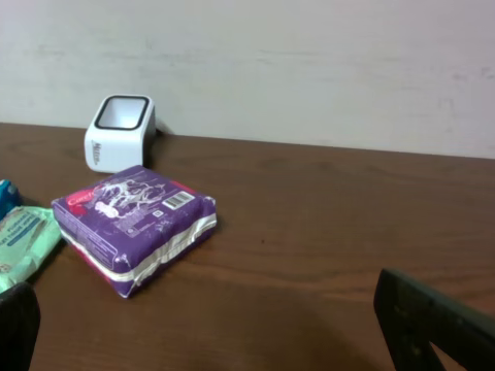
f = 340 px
Query: Is the purple pack within a radius of 50 centimetres around the gripper fingertips? Return a boolean.
Result: true
Query: how far to the white barcode scanner from the fingertips
Answer in cm. Roughly is fine. Spell it out.
Result: forty centimetres
Query: Give me the depth of the mint-green packet. Answer in cm. Roughly is fine. Spell it out.
Result: thirty-one centimetres
Query: sideways offset the mint-green packet vs gripper
Answer in cm. Roughly is fine. Spell it out.
Result: left eighteen centimetres
